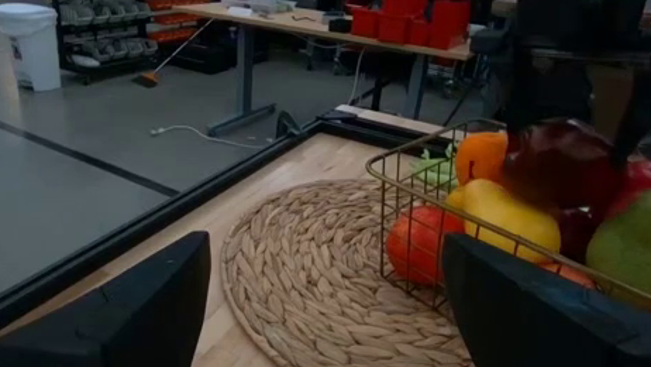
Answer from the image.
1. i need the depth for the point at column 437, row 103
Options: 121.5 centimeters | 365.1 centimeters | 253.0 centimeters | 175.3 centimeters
365.1 centimeters
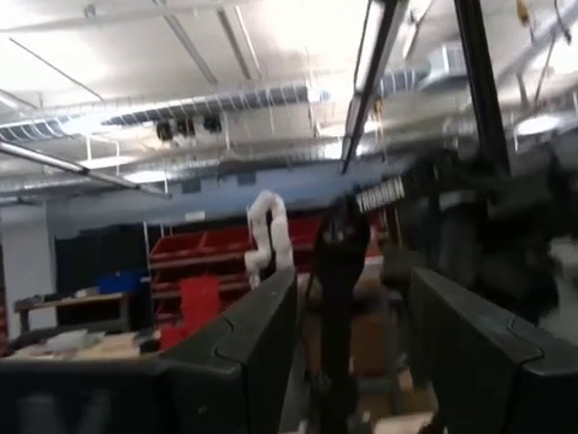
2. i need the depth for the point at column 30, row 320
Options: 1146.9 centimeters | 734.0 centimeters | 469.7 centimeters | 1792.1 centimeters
469.7 centimeters
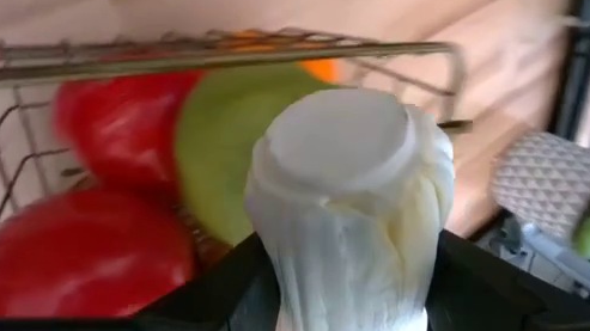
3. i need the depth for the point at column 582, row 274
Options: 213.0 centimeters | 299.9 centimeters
299.9 centimeters
